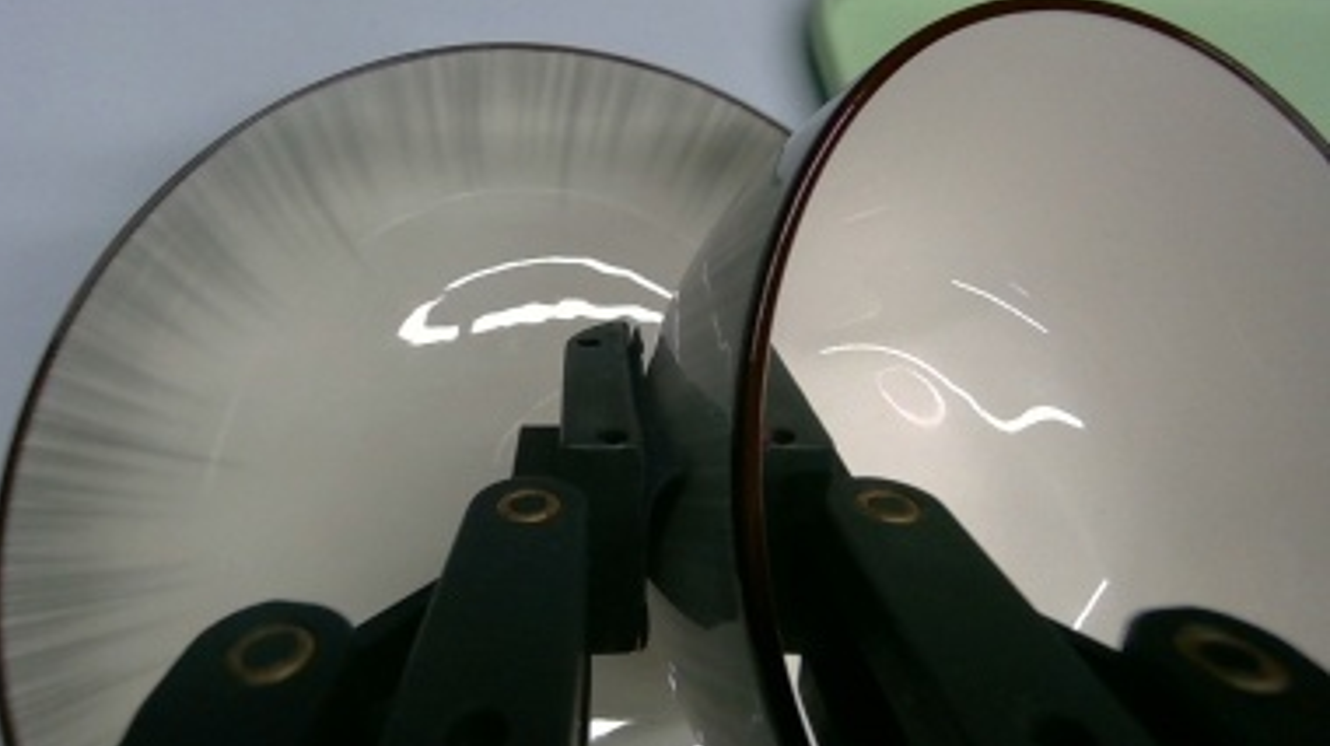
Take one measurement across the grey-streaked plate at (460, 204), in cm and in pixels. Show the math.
Real size ≈ 15.3 cm
Edges: (1, 712), (592, 53)
Size in pixels = √((592 - 1)² + (712 - 53)²) = 885 px
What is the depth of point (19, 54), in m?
0.149
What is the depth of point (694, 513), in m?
0.078
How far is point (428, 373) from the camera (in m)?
0.155
